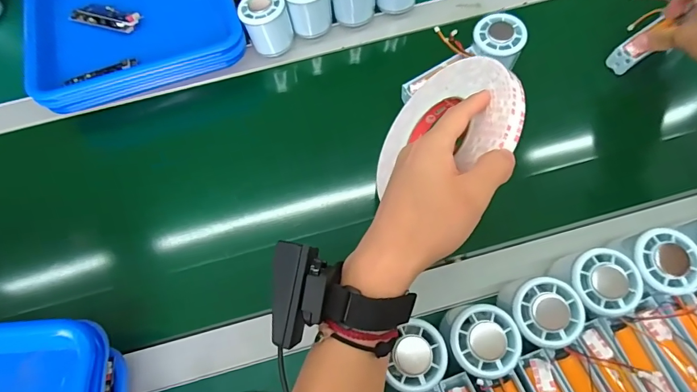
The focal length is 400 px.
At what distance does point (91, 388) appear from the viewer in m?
0.302

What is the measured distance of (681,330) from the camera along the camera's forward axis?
0.357 metres

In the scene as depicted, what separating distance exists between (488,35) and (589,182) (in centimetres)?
29.4

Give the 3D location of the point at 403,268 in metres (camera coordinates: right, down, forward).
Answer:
(0.037, 0.048, 0.267)

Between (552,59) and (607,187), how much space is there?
203mm

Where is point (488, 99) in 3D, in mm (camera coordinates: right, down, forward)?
(110, -76, 318)

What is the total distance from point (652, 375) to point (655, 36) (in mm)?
362

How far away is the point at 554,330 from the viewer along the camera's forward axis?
1.097 feet

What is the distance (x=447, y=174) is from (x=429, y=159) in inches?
0.63

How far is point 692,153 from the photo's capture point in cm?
54.2

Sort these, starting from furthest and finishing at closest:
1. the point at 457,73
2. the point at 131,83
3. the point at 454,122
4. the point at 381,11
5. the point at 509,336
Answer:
the point at 381,11
the point at 131,83
the point at 457,73
the point at 509,336
the point at 454,122

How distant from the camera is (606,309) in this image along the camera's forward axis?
34.4 cm

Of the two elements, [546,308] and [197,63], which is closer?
[546,308]

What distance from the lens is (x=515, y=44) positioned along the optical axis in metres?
0.459

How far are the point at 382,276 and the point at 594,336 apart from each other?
229 mm

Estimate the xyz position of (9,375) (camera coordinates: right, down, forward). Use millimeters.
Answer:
(-286, 151, 329)

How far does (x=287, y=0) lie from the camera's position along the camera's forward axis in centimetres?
47.9

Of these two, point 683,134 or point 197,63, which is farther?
point 683,134

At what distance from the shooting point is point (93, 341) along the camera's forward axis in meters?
0.318

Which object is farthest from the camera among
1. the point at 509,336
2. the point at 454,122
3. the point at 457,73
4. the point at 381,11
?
the point at 381,11

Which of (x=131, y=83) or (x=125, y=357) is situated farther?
(x=131, y=83)

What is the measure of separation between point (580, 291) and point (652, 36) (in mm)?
322

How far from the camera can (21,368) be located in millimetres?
330
